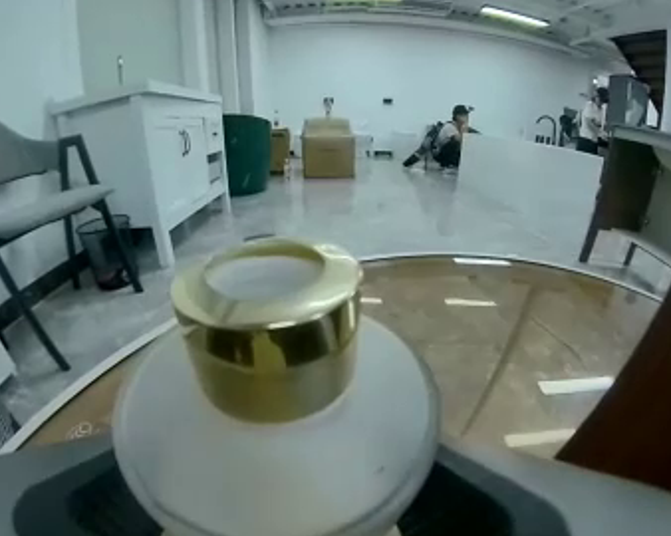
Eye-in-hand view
The segment joining the white cabinet seen at (147, 159) and point (159, 201) has a length of 0.19 m.
Going straight from point (489, 78) to point (108, 82) covers 6.05 m.
Depth comparison of point (479, 76) and the white cabinet seen at (147, 159): the farther is point (479, 76).
In this image, the depth of point (489, 78) is roughly 4.92 m.
Of point (98, 128) and point (108, 82), the one with the larger depth is point (108, 82).
Measured from the camera, the farther of point (403, 165) and point (441, 128) is point (403, 165).
The range from the camera to point (159, 201) is 1.12 m.
